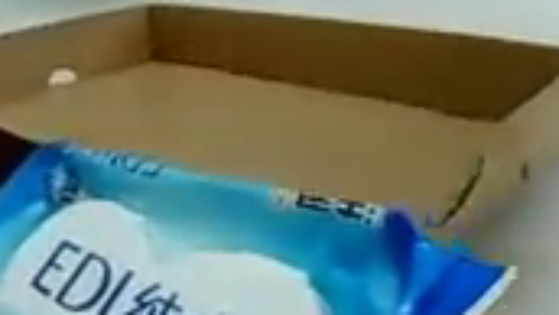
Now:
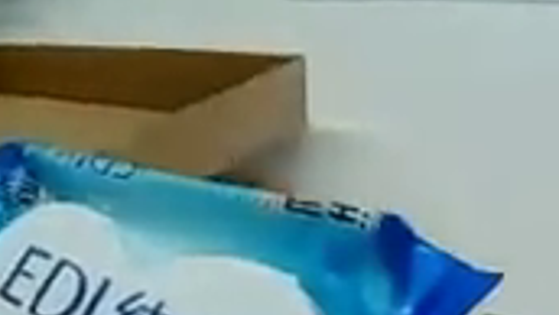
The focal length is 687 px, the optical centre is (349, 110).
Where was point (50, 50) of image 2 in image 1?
[218, 14]
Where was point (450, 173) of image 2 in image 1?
out of view
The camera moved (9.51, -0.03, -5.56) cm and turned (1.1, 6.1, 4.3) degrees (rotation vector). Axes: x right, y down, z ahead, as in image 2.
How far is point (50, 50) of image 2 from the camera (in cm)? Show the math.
In image 1: (218, 14)
Lens distortion: too large to triangulate
Estimated depth ≈ 45.9 cm
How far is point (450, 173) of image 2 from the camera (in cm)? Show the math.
In image 1: out of view, so can't triangulate
Estimated depth ≈ 33.6 cm
